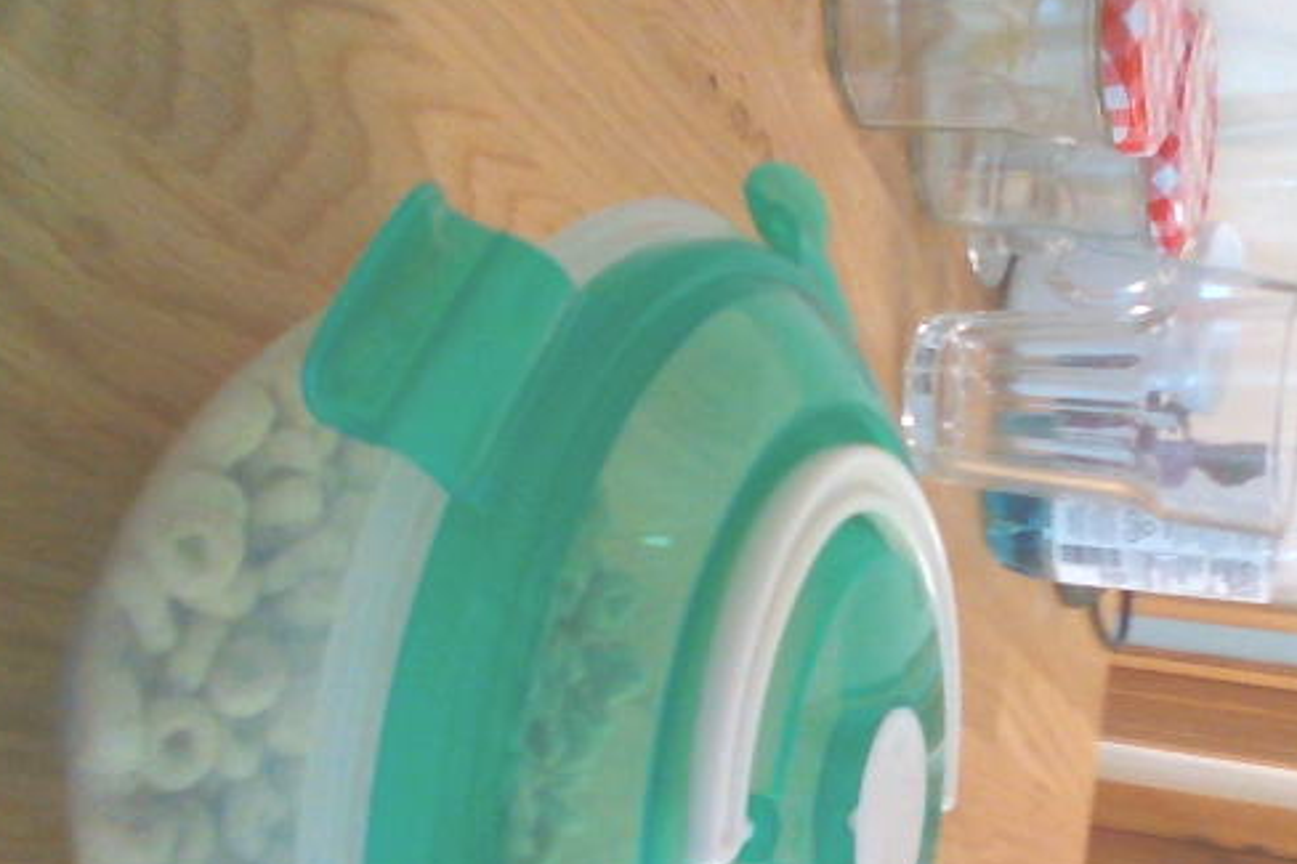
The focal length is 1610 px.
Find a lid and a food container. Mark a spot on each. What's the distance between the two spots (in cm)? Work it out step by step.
Lid: at (1141, 3), depth ~ 44.2 cm
Food container: at (1059, 57), depth ~ 45.9 cm
Gap across the image ~ 2.2 cm
Depth gap = 45.9 - 44.2 = 1.7 cm
Straight-line distance = sqrt(gap across the image**2 + depth gap**2) = sqrt(2.2**2 + 1.7**2) = 2.8 cm
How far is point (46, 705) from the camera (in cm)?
24.9
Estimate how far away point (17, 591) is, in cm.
24.3
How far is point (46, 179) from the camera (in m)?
0.247
